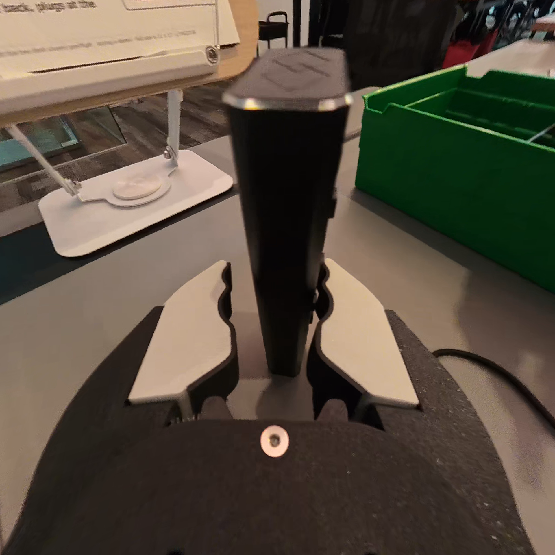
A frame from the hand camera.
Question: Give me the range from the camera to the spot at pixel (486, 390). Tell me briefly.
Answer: Roughly 16 cm from the viewpoint.

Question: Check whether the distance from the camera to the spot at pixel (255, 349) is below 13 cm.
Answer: no

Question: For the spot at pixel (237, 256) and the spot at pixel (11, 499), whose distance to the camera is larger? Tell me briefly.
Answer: That's the spot at pixel (237, 256).

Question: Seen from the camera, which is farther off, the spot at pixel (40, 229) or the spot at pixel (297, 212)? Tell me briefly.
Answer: My answer is the spot at pixel (40, 229).

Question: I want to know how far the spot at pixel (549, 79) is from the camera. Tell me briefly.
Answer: Maybe 27 cm.

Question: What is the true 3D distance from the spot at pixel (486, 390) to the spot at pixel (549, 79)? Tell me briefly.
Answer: Roughly 37 cm.

